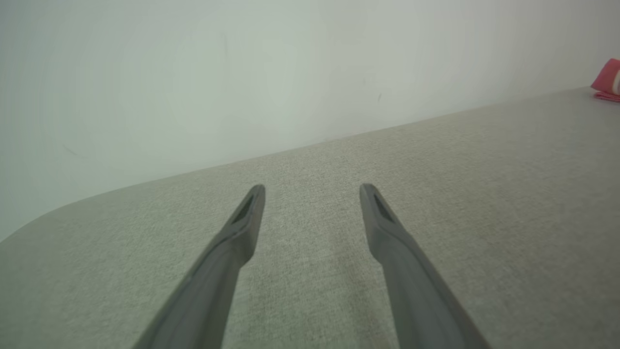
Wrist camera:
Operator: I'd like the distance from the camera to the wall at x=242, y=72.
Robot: Roughly 42.9 centimetres
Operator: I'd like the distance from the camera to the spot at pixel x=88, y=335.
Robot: Roughly 14.1 centimetres
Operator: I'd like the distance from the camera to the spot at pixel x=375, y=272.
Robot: Roughly 14.7 centimetres
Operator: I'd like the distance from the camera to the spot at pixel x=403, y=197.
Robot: Roughly 19.9 centimetres
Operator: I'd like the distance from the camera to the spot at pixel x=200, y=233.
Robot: Roughly 20.5 centimetres
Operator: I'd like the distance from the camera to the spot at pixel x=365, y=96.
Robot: Roughly 49.8 centimetres
